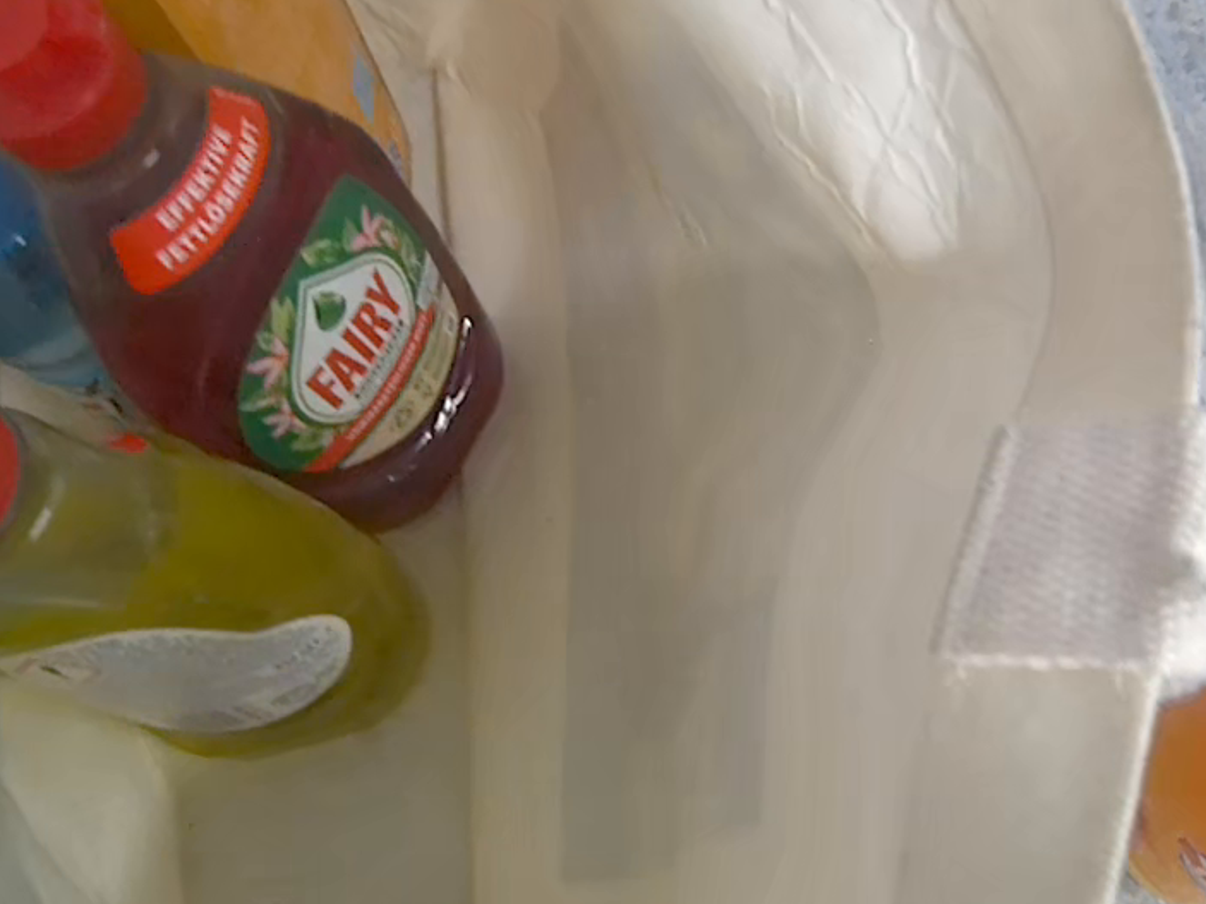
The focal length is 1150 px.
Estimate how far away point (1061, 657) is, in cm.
15.6
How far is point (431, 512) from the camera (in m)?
0.37
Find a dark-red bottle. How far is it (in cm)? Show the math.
Location: (278, 313)
Edge pixels: (129, 399), (282, 92)
Size in the image = sqrt((282 - 129)^2 + (399 - 92)^2) = 343 px
Physical size ≈ 7.8 cm
Depth = focal length * physical size / size in the image = 1150 * 7.8 / 343 = 26.2 cm
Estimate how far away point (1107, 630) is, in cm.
15.4
